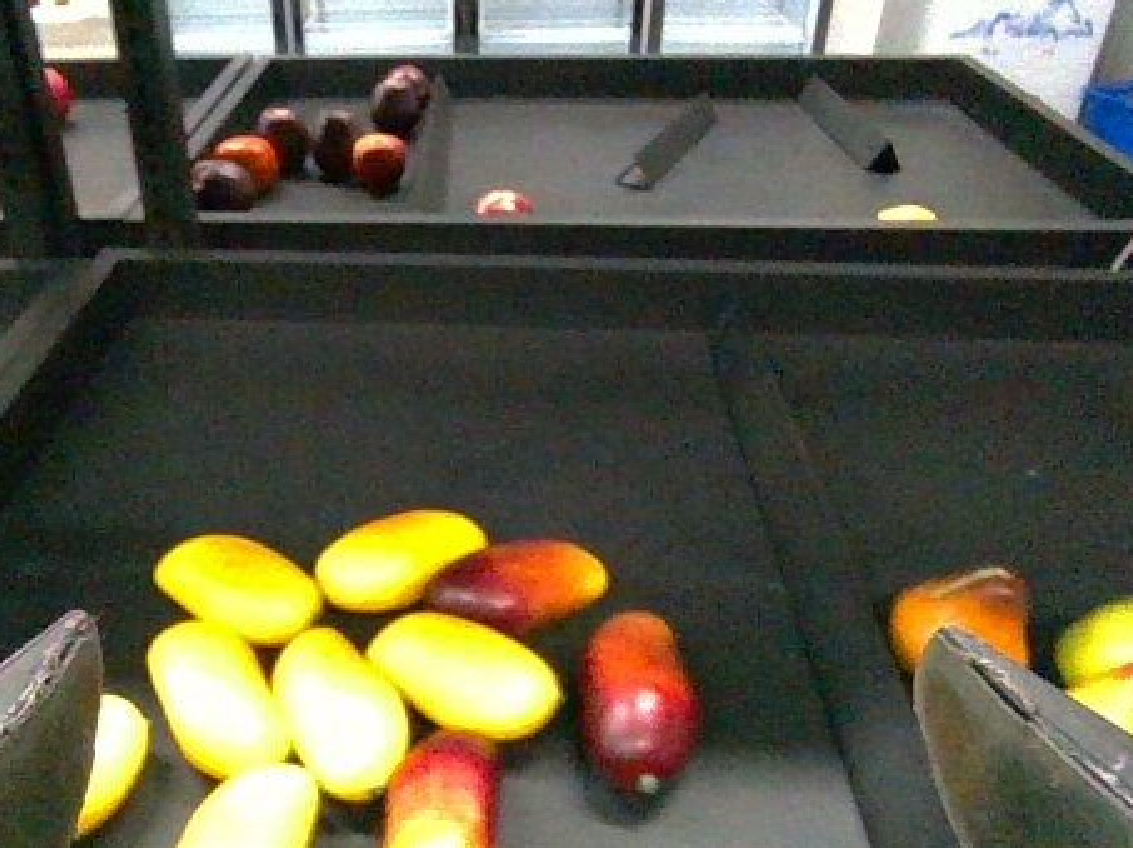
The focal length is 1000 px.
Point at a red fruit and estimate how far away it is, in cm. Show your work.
Location: (639, 696)
Edges: (581, 702), (699, 702)
Size in the image = 699 - 581 = 118 px
True size ≈ 6.5 cm
Distance from the camera = focal length · true size / size in the image = 1000 · 6.5 / 118 = 55.1 cm
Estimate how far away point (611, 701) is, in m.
0.552
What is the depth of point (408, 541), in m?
0.678
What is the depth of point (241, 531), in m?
0.758
